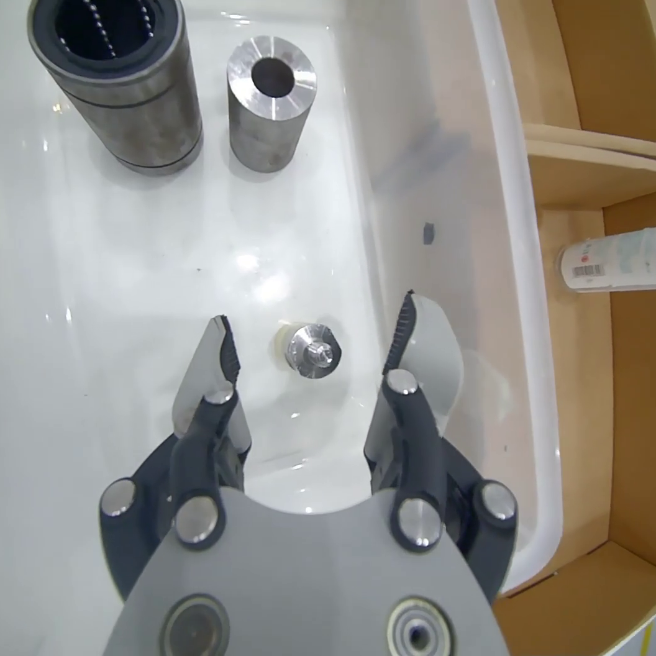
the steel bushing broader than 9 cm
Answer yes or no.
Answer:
no
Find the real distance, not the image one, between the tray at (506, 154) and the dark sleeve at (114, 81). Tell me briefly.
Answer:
I'd say 13.2 cm.
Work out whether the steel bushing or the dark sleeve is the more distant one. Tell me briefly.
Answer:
The steel bushing sits farther back.
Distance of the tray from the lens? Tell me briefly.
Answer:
Roughly 9.6 cm.
